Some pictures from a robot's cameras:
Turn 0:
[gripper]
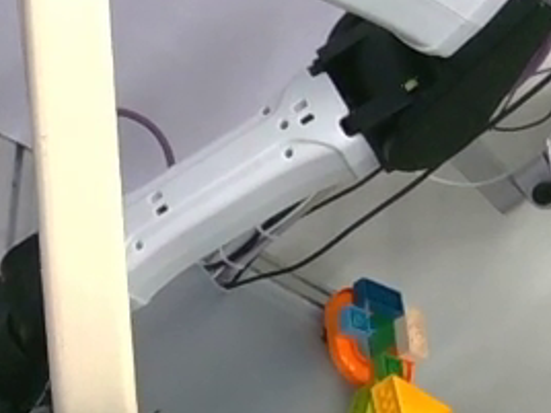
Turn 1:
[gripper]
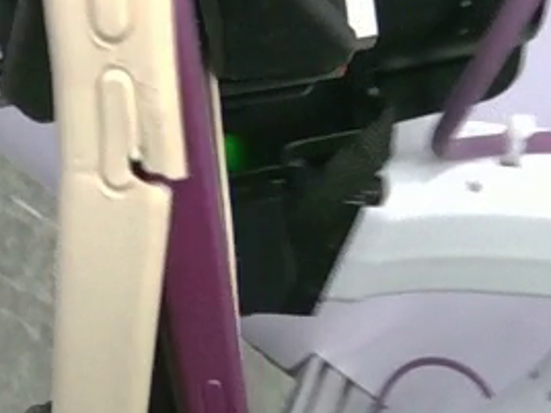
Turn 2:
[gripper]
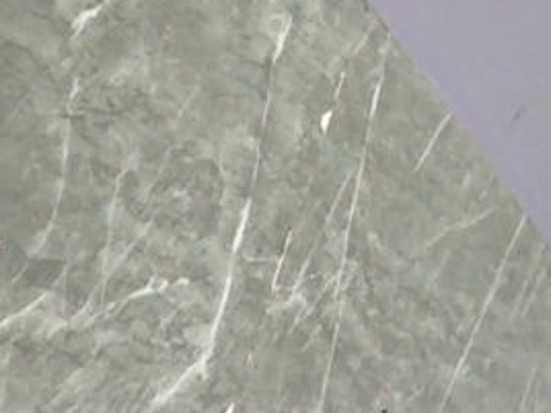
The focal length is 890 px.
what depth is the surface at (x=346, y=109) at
~574 mm

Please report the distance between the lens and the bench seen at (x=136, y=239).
~429 mm

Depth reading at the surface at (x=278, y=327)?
~515 mm

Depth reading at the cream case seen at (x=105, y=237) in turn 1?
~94 mm

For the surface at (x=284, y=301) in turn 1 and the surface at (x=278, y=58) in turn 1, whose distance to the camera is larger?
the surface at (x=284, y=301) in turn 1

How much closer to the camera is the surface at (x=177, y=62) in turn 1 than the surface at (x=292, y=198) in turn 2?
434 mm

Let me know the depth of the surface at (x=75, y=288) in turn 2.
~397 mm

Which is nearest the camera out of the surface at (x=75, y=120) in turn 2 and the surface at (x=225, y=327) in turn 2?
the surface at (x=75, y=120) in turn 2

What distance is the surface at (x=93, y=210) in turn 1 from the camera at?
~93 mm

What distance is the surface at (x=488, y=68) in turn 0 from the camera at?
~506 mm

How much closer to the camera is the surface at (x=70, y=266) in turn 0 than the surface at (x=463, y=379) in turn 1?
730 mm

